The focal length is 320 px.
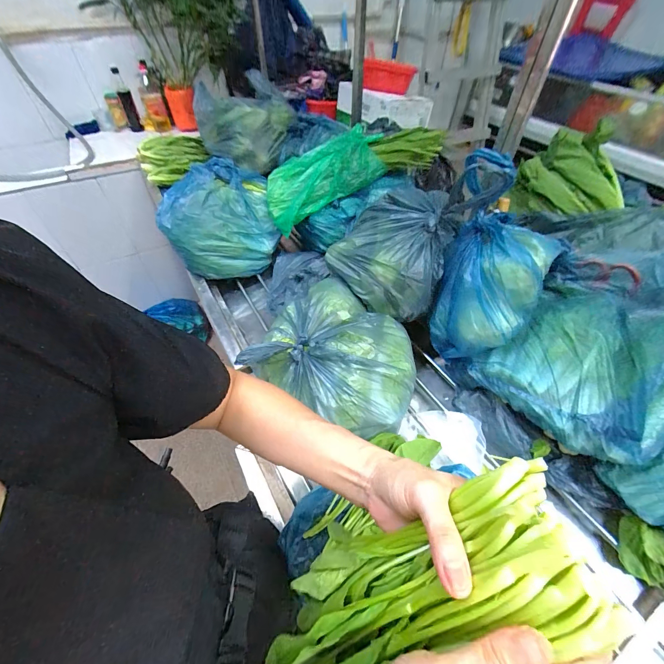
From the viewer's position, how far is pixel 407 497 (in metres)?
0.21

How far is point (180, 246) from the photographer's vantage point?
75.4cm

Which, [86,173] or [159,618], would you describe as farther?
[86,173]

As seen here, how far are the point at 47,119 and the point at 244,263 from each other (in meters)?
1.39

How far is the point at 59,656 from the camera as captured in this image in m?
0.13

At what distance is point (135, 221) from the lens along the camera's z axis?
52.71 inches

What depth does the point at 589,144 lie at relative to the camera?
2.393 feet

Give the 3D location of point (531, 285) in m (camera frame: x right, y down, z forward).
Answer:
(0.289, -0.068, 0.460)

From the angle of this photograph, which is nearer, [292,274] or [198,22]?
[292,274]

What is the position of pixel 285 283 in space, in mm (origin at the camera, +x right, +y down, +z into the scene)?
(-115, -121, 787)

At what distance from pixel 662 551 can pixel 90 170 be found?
183.9 centimetres

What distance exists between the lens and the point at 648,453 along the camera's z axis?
15.12 inches

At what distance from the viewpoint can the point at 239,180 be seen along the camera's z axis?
80.7 centimetres

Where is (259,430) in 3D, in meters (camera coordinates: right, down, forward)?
(-0.073, 0.099, 0.320)

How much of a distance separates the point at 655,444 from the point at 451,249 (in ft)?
1.19

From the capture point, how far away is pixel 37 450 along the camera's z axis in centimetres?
13.9

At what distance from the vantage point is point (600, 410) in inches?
16.75

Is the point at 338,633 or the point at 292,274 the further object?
the point at 292,274

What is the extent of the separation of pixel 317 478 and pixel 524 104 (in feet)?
2.21

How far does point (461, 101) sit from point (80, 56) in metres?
2.09

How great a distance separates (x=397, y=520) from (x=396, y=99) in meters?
1.44

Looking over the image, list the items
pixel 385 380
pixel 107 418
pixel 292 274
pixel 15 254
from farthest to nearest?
1. pixel 292 274
2. pixel 385 380
3. pixel 107 418
4. pixel 15 254

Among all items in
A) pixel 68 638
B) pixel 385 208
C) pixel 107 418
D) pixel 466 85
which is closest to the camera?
pixel 68 638
